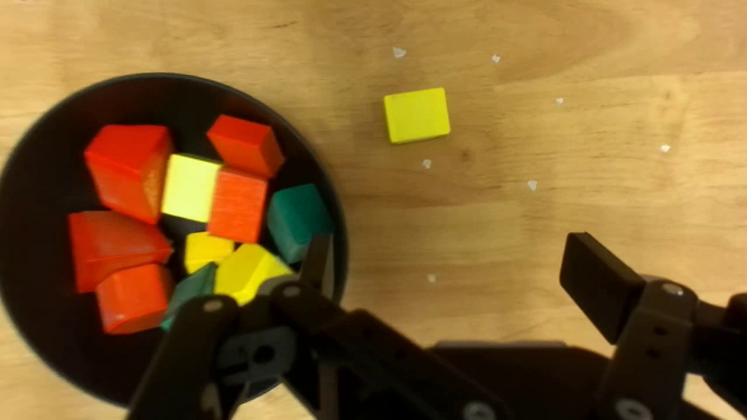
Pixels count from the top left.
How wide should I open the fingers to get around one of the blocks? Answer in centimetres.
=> Approximately 2.7 cm.
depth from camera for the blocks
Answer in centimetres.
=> Approximately 23.1 cm.
